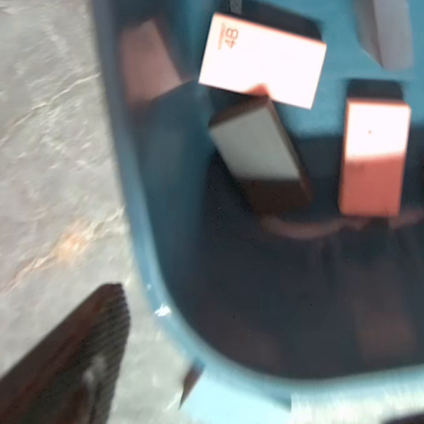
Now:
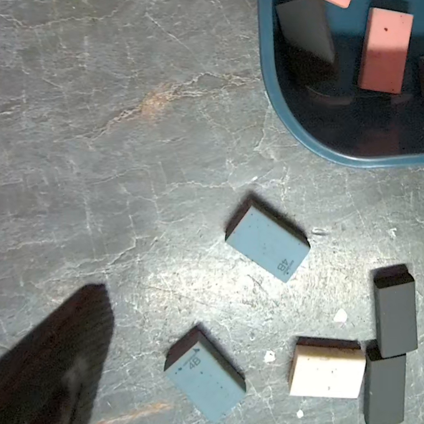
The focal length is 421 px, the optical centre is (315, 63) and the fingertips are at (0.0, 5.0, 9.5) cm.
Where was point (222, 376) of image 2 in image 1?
out of view
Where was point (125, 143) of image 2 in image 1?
[44, 296]
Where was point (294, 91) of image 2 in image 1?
[250, 225]
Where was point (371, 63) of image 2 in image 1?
[352, 179]
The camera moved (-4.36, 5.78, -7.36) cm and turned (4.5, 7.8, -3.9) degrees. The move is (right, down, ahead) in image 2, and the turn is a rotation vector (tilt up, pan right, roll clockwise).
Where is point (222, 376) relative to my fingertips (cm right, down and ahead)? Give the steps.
Same point in image 1: out of view, so can't triangulate
Depth ≈ 24.3 cm
Right of the camera ≈ -5.4 cm
Down from the camera ≈ 16.9 cm
From the fingertips = (right, down, depth) − fingertips = (-5.4, 16.9, 24.3) − (0.0, 5.0, 9.5) = (-5.4, 11.9, 14.8) cm
Is that point where the fingertips would close? no
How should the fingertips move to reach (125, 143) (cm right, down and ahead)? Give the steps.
Same point in image 1: (44, 296)
Lens distortion: small
Corrected for the turn = (44, 296) rotated by (-4.5, -7.8, 3.9) degrees = (-83, 347)
Parallax in x = -83 − 125 = -208 px
Pixels from centre = -83 − 315 = -398 px
Depth = (focal length × move right − pixels from centre × move ahead) ÷ parallax = (421 × (-4.36) − (-398) × (-7.36)) ÷ (-208) = (-1835.56 − 2929.28) ÷ (-208) = -4764.84 ÷ (-208) = 22.9 cm
Right of the camera ≈ -10.3 cm
Down from the camera ≈ 4.0 cm
From the fingertips = (right, down, depth) − fingertips = (-10.3, 4.0, 22.9) − (0.0, 5.0, 9.5) = (-10.3, -1.0, 13.4) cm
Is that point where the fingertips would close? no
